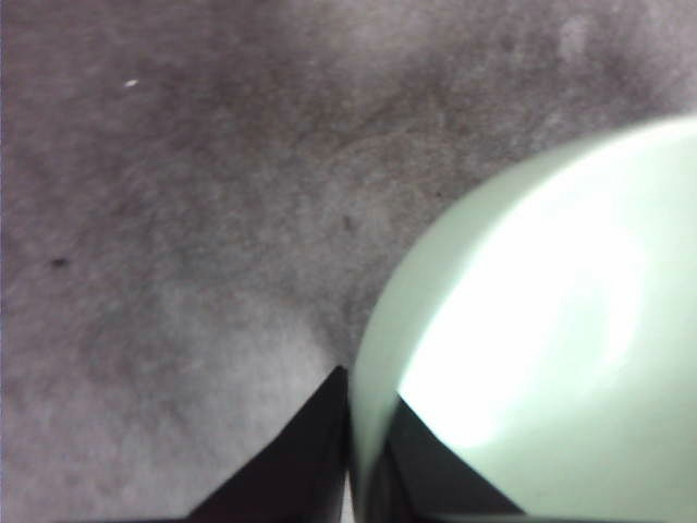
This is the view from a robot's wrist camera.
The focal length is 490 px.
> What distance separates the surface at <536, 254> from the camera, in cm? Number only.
13.5
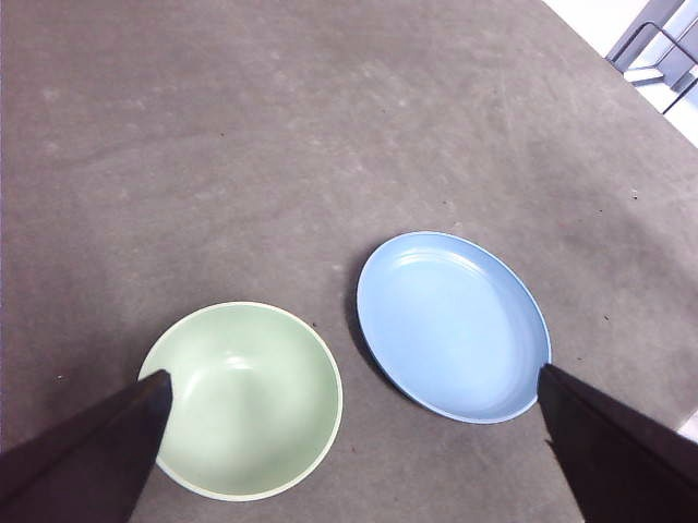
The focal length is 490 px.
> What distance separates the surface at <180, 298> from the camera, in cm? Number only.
41.9
